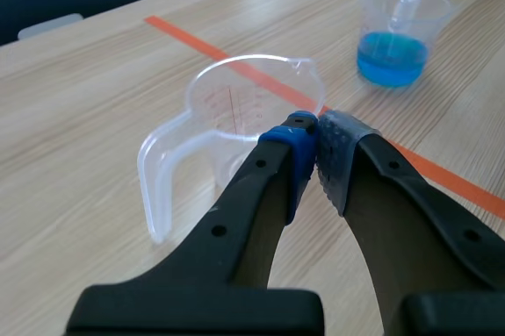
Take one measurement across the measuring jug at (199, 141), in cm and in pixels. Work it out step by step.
True size ≈ 14.1 cm
Edges: (141, 189), (300, 59)
Size in the image = √((300 - 141)² + (189 - 59)²) = 205 px
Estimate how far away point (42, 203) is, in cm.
26.1
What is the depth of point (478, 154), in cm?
32.1
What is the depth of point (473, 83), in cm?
41.1
